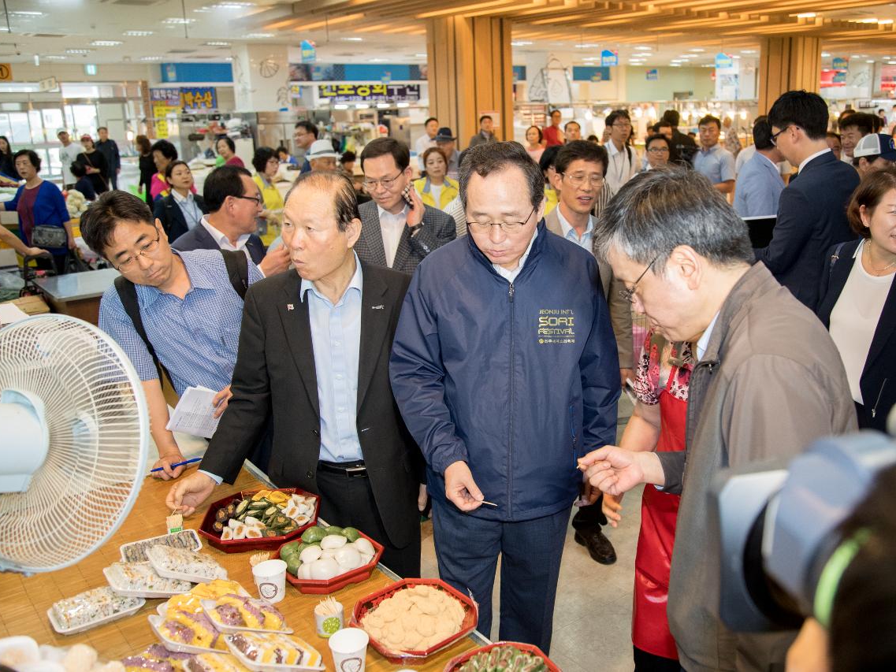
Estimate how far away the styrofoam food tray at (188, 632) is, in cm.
156.2
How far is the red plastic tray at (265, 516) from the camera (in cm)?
203.3
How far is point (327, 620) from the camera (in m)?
1.669
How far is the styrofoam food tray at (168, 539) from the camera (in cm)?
202.5
